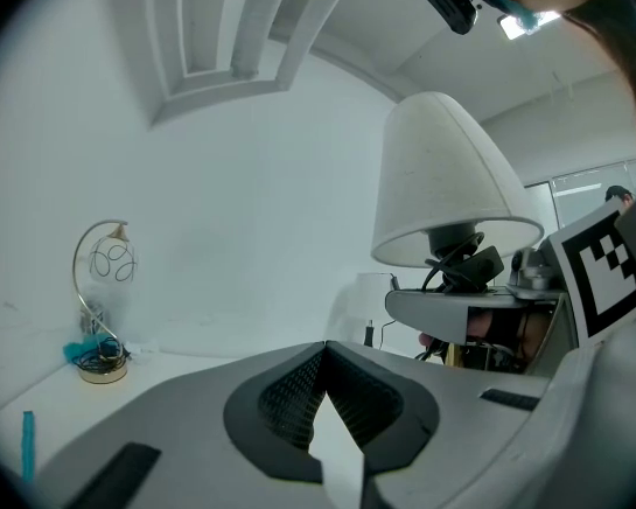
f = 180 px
Input: What's the 3D distance the point at (342, 249) to the point at (292, 223)? A rough figure will do. Say it as you would aloud.
Output: Two hundred fifty millimetres.
Input: Which one is closer up, the point at (447, 211) or the point at (257, 232)?
Output: The point at (447, 211).
Input: Can you tell if the point at (302, 349) is closer to the camera than the point at (321, 255)?
Output: Yes.
Input: What's the depth of the point at (292, 223) in this frame? A rough figure will do. Say it as you would aloud.
Output: Seven hundred one millimetres.
Input: What's the range from the camera to the point at (342, 249)? A rough figure will do. Say it as you would aloud.
Output: Seven hundred eighty-four millimetres.
Input: How far from the camera would you say the point at (421, 160) is? A rough figure will do. Say it as you would aloud.
Output: One hundred six millimetres.
